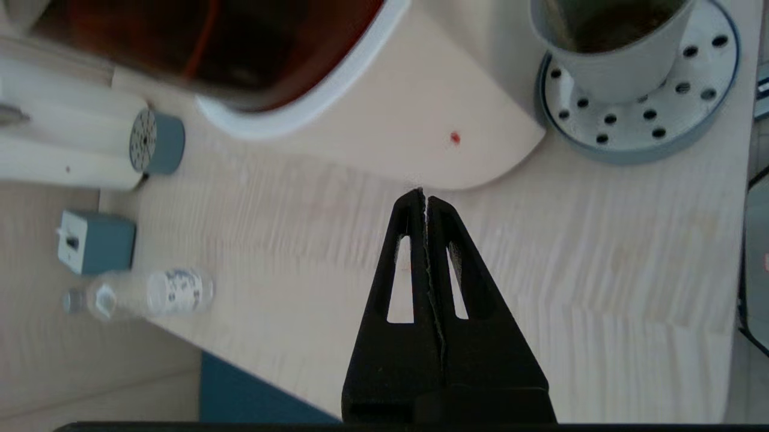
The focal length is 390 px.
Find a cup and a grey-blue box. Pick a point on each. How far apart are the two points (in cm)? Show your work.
Cup: at (607, 65), depth ≈ 19.7 cm
Grey-blue box: at (97, 243), depth ≈ 76.0 cm
Gap in the image plane ≈ 69.1 cm
Depth gap = 76.0 - 19.7 = 56.3 cm
Distance = √(gap in the image plane² + depth gap²) = √(69.1² + 56.3²) = 89.1 cm
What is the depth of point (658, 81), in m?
0.25
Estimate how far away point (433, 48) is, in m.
0.18
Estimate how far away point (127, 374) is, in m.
1.03
